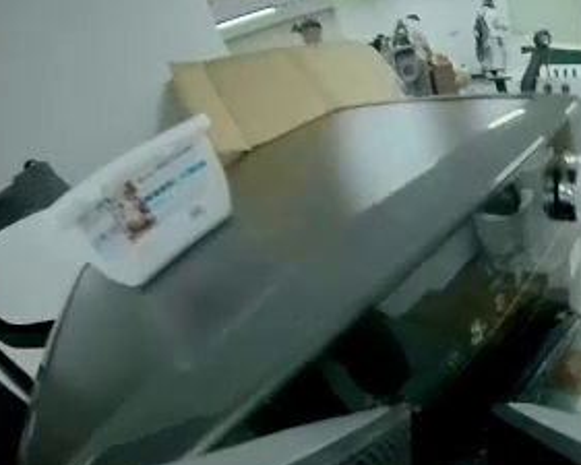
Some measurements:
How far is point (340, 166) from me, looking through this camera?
around 27.2 cm
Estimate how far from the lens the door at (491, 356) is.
around 17.8 cm
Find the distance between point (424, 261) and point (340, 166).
around 15.0 cm
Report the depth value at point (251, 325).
around 16.3 cm
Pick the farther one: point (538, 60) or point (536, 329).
point (538, 60)
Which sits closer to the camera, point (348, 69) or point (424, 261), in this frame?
point (424, 261)
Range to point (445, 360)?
around 15.8 cm
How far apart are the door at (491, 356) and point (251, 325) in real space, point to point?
around 16.2 cm
